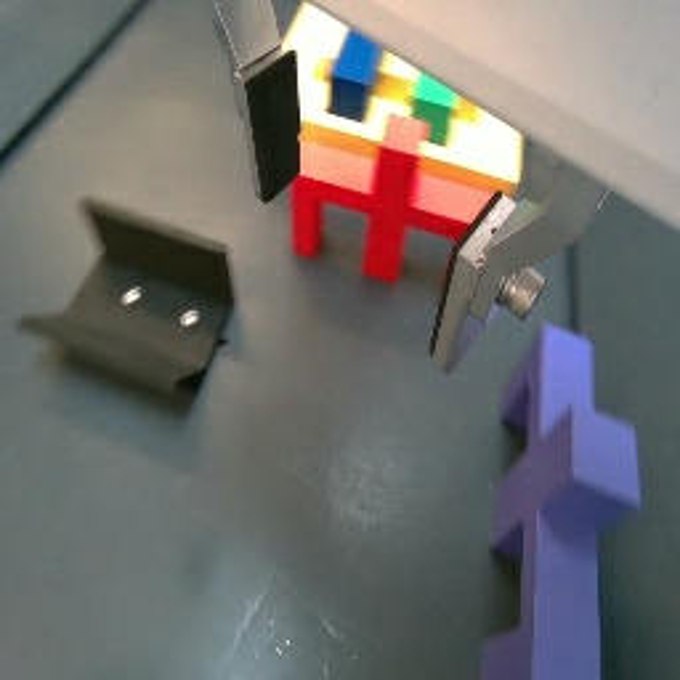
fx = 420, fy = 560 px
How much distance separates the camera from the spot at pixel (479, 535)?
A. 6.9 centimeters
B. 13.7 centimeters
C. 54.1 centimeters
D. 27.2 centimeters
D

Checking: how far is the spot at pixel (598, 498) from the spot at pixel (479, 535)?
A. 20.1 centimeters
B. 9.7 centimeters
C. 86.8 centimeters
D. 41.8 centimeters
B

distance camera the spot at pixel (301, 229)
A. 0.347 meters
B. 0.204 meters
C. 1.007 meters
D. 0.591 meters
A

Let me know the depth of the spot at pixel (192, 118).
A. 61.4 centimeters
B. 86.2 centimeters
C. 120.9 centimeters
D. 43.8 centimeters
D

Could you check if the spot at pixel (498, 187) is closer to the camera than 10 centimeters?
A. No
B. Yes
A

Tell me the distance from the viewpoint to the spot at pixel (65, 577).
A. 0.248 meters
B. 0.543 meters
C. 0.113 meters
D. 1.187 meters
A

